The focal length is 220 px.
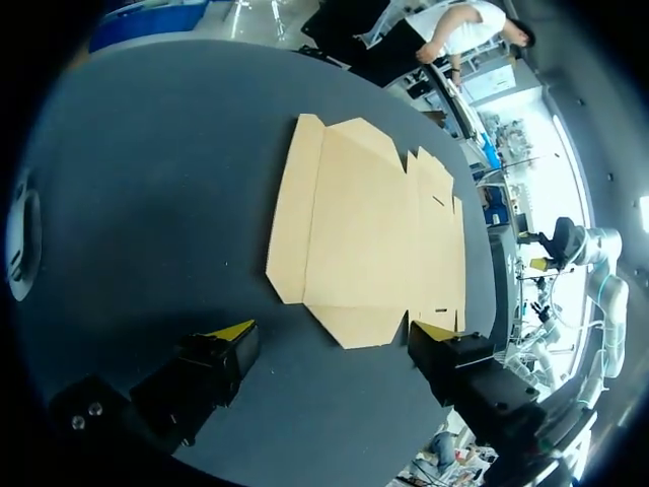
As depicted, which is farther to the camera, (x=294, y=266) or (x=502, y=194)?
(x=502, y=194)

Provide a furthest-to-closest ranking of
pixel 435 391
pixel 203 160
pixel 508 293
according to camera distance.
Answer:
pixel 508 293
pixel 203 160
pixel 435 391

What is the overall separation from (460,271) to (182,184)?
46.3 cm

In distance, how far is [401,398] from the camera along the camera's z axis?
22.6cm

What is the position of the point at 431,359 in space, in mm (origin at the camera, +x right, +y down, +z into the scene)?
(43, 48, 78)

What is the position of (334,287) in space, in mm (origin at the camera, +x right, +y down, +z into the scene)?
(1, 33, 188)

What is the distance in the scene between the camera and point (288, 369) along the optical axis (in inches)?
5.89

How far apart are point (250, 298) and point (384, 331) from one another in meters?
0.15

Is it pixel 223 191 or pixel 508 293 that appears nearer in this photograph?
pixel 223 191

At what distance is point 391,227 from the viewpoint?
0.25 m

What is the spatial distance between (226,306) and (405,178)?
28.4cm

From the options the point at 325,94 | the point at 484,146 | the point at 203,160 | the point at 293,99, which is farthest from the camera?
the point at 484,146

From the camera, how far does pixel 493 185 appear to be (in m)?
3.01

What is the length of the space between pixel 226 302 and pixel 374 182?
0.21 metres

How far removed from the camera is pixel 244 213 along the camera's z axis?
0.492 feet

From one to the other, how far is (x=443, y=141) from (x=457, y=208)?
0.22m

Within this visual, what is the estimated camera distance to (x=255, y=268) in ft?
0.49

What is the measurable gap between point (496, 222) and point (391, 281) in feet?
11.96

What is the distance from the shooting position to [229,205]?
143mm

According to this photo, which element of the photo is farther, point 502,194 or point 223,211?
point 502,194

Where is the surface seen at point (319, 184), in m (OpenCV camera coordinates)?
(-0.013, -0.063, 0.195)

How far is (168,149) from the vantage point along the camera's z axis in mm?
114

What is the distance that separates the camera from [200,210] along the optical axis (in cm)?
12.9
